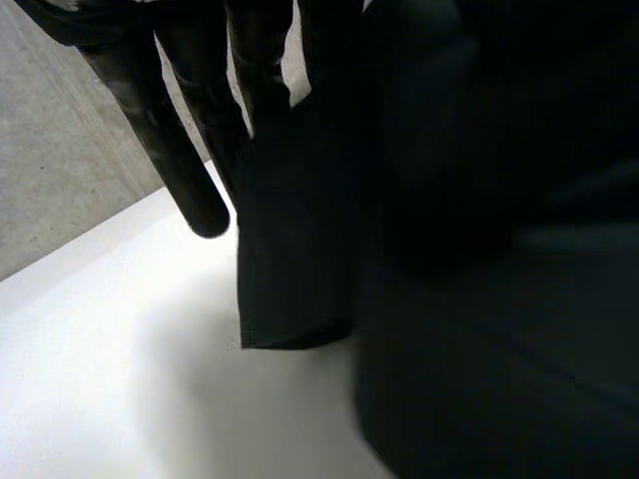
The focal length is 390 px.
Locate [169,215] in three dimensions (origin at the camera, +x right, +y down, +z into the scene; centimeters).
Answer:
(-14.8, -2.7, 38.3)

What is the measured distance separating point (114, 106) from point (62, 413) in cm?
43.7

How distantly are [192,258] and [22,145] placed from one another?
33.2 cm

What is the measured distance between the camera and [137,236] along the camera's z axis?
1.185ft

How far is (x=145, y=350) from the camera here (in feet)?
0.606

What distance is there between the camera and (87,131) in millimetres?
479

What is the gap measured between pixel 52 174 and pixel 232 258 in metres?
0.358

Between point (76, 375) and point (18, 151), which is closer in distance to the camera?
point (76, 375)

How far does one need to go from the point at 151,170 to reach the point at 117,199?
59mm

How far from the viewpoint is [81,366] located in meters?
0.195

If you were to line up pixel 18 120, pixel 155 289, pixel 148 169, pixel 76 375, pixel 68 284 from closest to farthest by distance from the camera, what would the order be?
1. pixel 76 375
2. pixel 155 289
3. pixel 68 284
4. pixel 18 120
5. pixel 148 169

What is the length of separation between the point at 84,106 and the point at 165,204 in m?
0.174

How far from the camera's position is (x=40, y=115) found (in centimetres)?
44.6

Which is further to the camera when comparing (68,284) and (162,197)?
(162,197)

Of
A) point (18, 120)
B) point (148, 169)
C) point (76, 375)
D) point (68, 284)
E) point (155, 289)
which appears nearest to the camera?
point (76, 375)

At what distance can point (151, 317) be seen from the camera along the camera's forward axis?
0.211 m

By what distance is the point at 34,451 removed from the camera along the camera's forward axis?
0.152 meters

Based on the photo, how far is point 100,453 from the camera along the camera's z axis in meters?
0.138

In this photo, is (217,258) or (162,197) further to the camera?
(162,197)

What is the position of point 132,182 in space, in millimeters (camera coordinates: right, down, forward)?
(-250, -81, 518)

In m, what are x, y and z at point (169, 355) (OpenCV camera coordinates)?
(-0.068, 0.050, 0.174)

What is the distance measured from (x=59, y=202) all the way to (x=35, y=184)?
31 mm

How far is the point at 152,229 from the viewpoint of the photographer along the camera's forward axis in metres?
0.364
